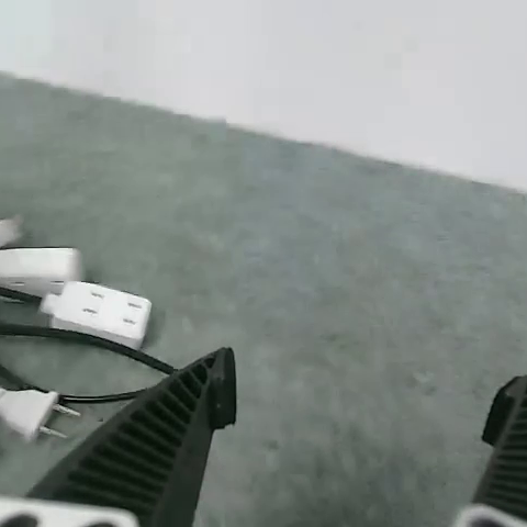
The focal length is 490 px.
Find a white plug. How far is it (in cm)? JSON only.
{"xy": [101, 312], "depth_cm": 29.1}
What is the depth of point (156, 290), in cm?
31.4
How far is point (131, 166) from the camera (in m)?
0.388
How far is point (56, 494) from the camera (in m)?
0.075
